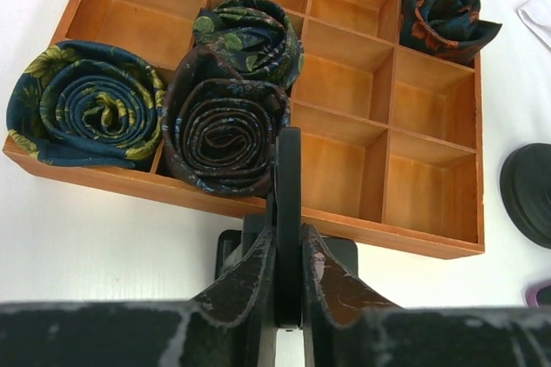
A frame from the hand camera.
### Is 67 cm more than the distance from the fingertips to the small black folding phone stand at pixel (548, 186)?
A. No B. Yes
B. Yes

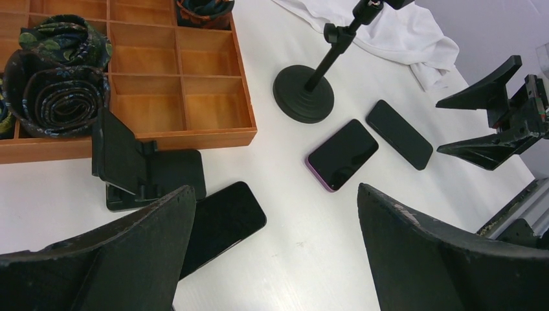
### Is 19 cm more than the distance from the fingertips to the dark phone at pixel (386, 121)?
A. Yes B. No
B. No

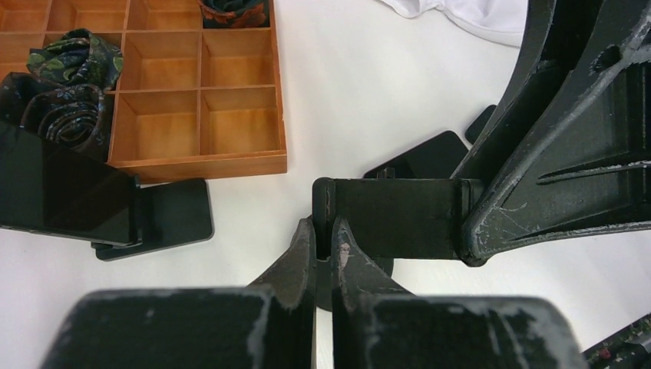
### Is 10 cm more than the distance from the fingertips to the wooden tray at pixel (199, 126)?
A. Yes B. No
B. No

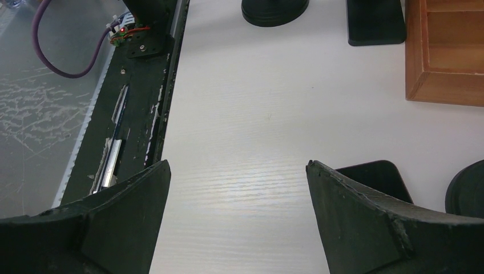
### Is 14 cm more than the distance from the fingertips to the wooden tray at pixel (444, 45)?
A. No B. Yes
A. No

